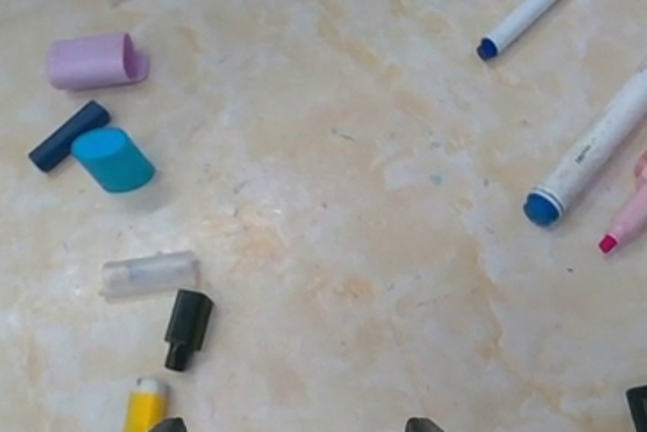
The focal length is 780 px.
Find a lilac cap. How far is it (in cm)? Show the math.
Position in the image: (92, 61)
Edges: (48, 67), (146, 55)
Size in pixels = √((146 - 48)² + (67 - 55)²) = 99 px
Physical size ≈ 4.6 cm
Depth = focal length × physical size / size in pixels = 780 × 4.6 / 99 = 36.2 cm
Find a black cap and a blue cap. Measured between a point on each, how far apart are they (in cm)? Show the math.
Black cap: at (192, 303), depth ≈ 32.3 cm
Blue cap: at (108, 155), depth ≈ 32.9 cm
Difference across the image ≈ 7.3 cm
Depth difference = 32.9 - 32.3 = 0.6 cm
Straight-line distance = √(difference across the image² + depth difference²) = √(7.3² + 0.6²) = 7.3 cm
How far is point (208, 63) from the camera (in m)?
0.368
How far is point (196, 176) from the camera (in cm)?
35.2
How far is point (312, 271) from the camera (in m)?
0.330
